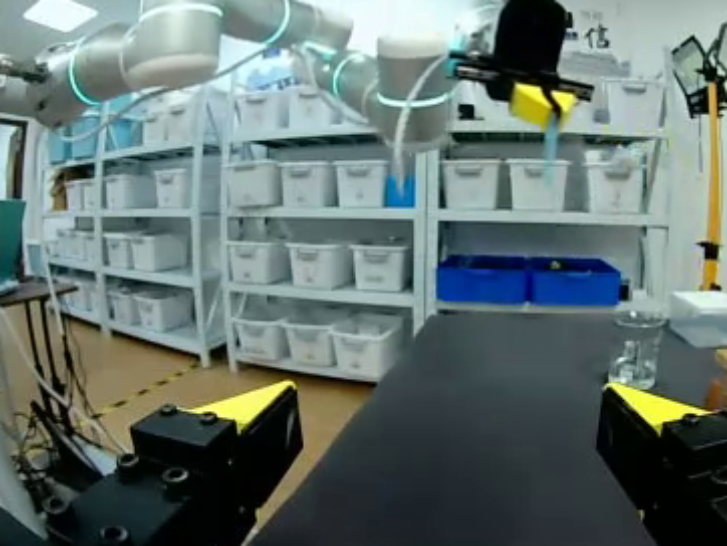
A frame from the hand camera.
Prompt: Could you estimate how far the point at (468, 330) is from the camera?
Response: Roughly 0.70 metres.

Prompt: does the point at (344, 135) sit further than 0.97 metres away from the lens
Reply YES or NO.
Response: YES.

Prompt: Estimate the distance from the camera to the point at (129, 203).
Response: Roughly 2.70 metres.

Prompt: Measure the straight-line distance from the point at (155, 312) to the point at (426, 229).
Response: Roughly 1.98 metres.

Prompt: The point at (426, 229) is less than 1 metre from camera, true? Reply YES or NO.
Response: NO.

